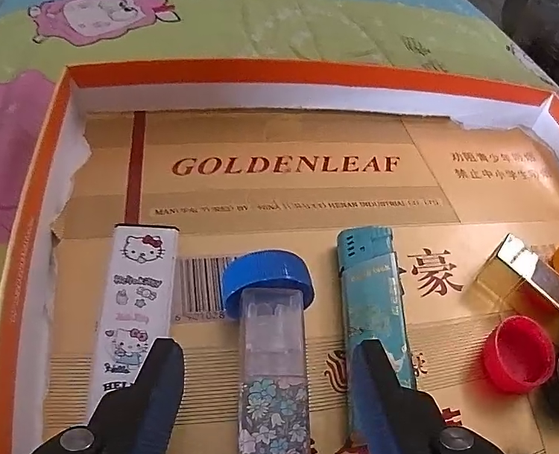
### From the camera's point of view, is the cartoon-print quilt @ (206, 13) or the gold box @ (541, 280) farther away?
the cartoon-print quilt

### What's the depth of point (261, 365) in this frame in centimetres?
roughly 13.1 centimetres

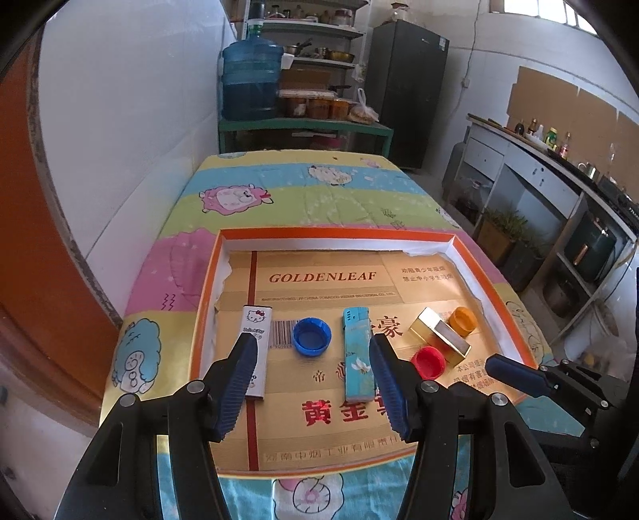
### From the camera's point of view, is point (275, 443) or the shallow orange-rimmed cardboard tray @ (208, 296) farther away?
the shallow orange-rimmed cardboard tray @ (208, 296)

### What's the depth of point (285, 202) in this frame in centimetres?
roughly 37.0 centimetres

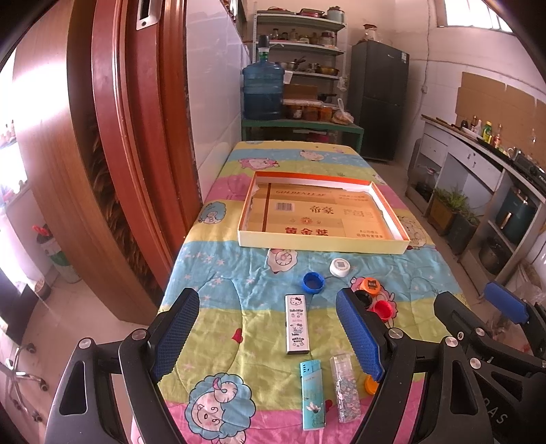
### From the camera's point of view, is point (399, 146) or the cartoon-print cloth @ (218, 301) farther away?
point (399, 146)

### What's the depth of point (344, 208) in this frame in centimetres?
roughly 42.9 centimetres

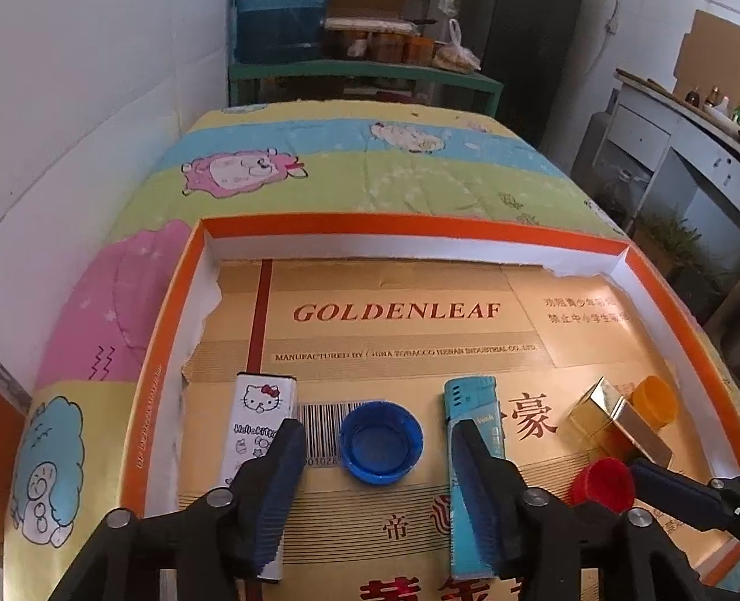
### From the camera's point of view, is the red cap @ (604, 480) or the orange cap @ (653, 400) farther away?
the orange cap

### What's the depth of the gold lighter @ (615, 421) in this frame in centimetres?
roughly 12.9 centimetres

